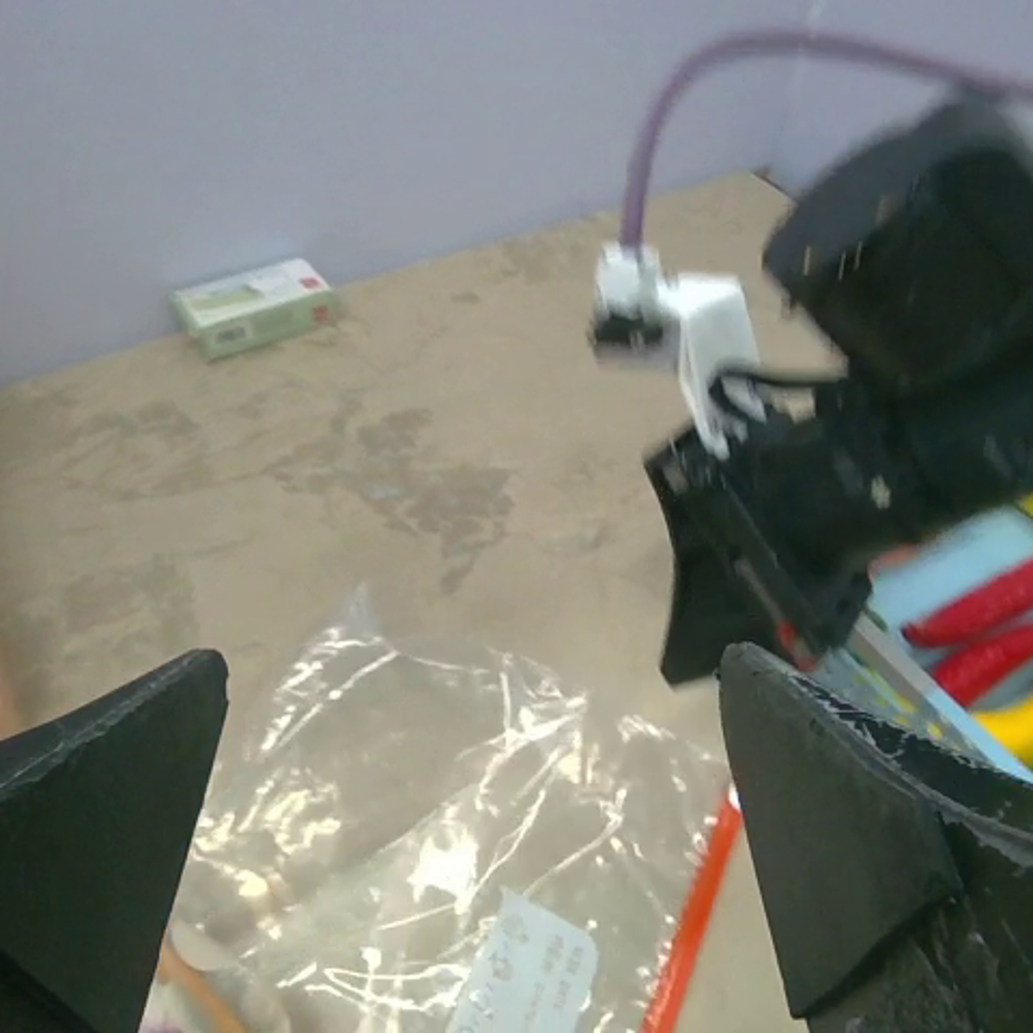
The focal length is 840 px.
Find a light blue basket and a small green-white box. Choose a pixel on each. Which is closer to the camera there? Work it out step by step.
Light blue basket: at (1001, 539), depth ≈ 57.7 cm
Small green-white box: at (274, 302), depth ≈ 65.4 cm
Comparison: 57.7 < 65.4
Closer: light blue basket
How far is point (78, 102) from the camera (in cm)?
54.5
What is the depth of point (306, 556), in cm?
53.7
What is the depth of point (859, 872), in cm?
9.1
